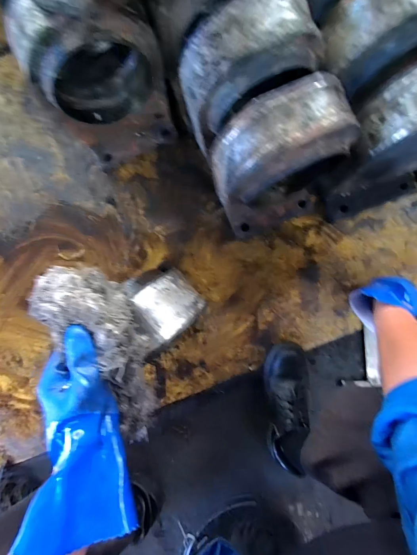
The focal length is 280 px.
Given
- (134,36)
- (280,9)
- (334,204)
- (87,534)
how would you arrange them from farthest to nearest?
(334,204), (134,36), (280,9), (87,534)

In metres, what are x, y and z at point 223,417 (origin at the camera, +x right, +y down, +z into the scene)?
(0.039, 0.355, 0.698)

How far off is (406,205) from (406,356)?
0.494 meters

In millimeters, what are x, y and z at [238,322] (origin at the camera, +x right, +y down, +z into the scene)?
(73, 111, 680)

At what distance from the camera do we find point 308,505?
27.37 inches

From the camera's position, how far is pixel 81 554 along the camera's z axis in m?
0.263

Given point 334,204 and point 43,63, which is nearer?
point 43,63

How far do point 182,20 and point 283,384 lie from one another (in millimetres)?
707

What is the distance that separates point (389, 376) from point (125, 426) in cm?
34.3

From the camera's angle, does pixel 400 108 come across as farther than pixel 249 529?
No

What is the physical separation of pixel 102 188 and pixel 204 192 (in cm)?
25.7

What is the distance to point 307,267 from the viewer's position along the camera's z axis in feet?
2.250

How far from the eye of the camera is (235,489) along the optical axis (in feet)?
2.229

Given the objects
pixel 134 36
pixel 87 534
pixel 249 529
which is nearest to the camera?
pixel 87 534

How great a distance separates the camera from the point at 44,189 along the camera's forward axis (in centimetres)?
70.1

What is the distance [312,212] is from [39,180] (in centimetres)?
68.9

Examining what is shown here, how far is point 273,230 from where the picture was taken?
677mm

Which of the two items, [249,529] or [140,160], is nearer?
[249,529]

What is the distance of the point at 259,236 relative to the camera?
0.680 meters

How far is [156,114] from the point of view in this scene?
64.4 cm

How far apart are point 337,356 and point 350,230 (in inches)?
12.43

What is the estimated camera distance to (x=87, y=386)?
279 millimetres

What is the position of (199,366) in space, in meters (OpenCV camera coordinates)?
(-0.022, 0.219, 0.679)
